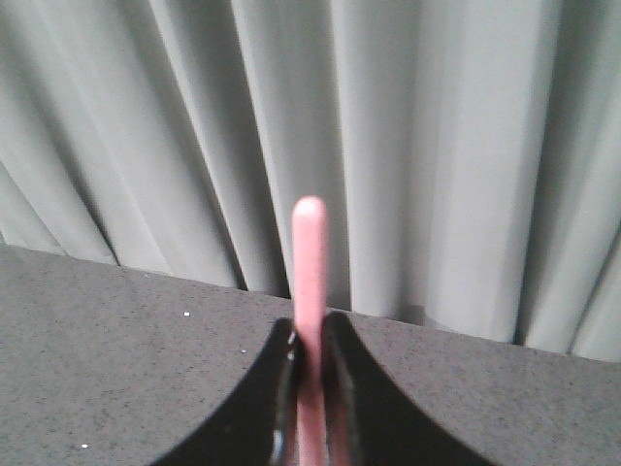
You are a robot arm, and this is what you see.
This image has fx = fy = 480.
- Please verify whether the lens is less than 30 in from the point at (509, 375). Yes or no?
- Yes
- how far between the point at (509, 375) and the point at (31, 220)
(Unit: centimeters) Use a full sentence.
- The point at (509, 375) and the point at (31, 220) are 67.4 cm apart.
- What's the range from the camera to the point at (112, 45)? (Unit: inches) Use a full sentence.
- In this image, the depth of the point at (112, 45) is roughly 18.7 in.
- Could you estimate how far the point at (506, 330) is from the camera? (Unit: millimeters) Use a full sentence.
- Measured from the camera, the point at (506, 330) is 524 mm away.
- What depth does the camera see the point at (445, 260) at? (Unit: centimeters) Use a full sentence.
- In camera coordinates, the point at (445, 260) has a depth of 51.9 cm.
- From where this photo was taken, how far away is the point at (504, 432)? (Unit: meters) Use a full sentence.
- The distance from the camera to the point at (504, 432) is 0.446 m.
